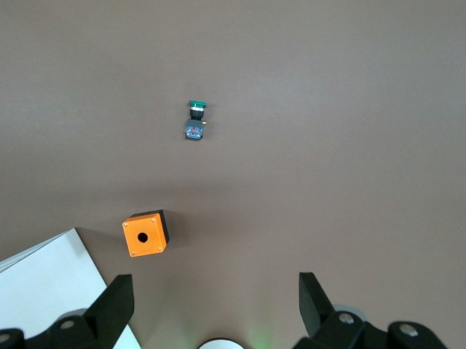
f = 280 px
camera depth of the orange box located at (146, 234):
58.3 cm
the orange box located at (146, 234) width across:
8.4 cm
